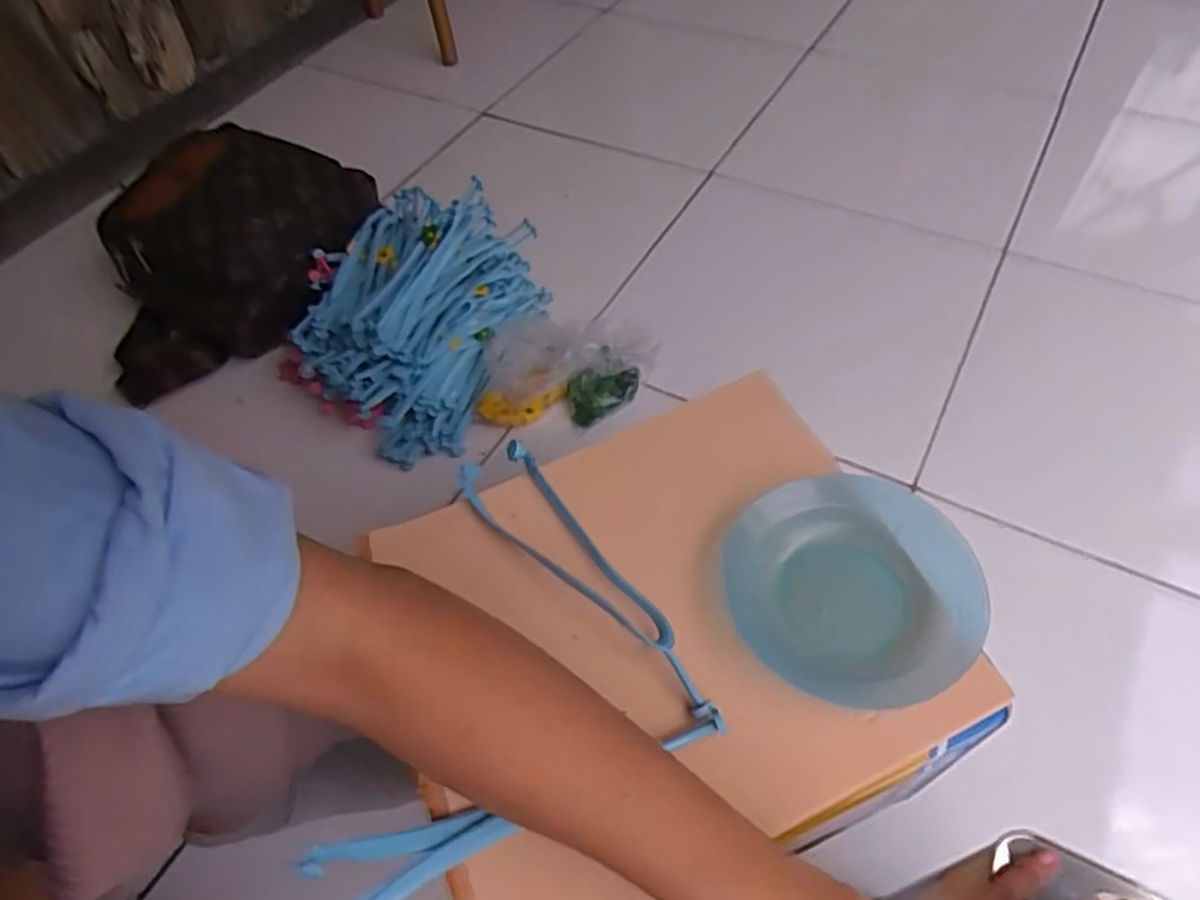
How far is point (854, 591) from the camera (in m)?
0.388
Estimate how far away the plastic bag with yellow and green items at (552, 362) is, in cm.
80.7
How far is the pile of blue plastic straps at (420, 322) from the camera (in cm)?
81.2
